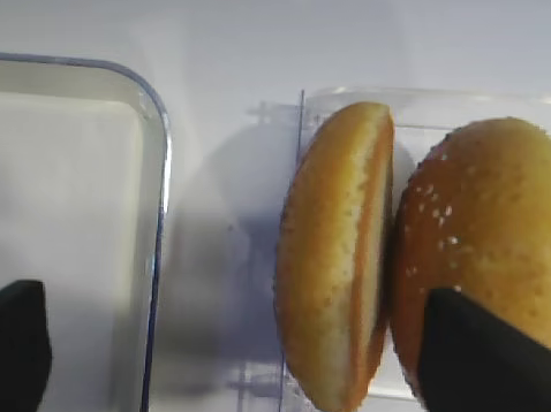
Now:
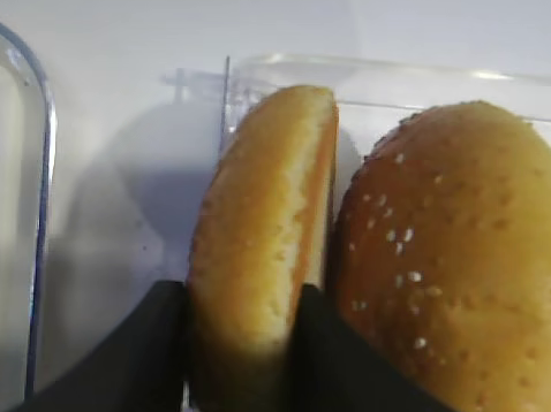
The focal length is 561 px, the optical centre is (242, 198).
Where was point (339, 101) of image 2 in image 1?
[397, 122]
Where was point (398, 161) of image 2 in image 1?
[442, 160]
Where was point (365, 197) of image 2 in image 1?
[418, 189]
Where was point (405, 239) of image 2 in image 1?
[446, 214]
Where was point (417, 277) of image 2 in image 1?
[454, 241]
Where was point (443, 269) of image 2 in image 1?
[473, 233]
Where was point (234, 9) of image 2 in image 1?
[308, 53]
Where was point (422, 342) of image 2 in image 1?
[458, 288]
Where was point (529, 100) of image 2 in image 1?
out of view
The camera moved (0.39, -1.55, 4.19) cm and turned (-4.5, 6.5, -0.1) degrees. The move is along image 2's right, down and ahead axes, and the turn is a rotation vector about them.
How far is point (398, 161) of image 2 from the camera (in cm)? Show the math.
In image 1: (442, 160)
Lens distortion: small
Without the rotation = (442, 160) rotated by (4.5, -6.5, 0.1) degrees = (374, 118)
Disparity in y = 118 - 161 = -43 px
Pixels from centre = 118 - 198 = -80 px
Depth = (focal length * move down - pixels from centre * move ahead) / disparity = (561 * (-1.55) - (-80) * 4.19) / (-43) = (-869.55 - (-335.2)) / (-43) = -534.35 / (-43) = 12.4 cm
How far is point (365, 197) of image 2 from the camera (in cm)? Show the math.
In image 1: (418, 189)
Lens distortion: small
Without the rotation = (418, 189) rotated by (4.5, -6.5, 0.1) degrees = (351, 146)
Disparity in y = 146 - 197 = -51 px
Pixels from centre = 146 - 198 = -52 px
Depth = (focal length * move down - pixels from centre * move ahead) / disparity = (561 * (-1.55) - (-52) * 4.19) / (-51) = (-869.55 - (-217.88)) / (-51) = -651.67 / (-51) = 12.8 cm
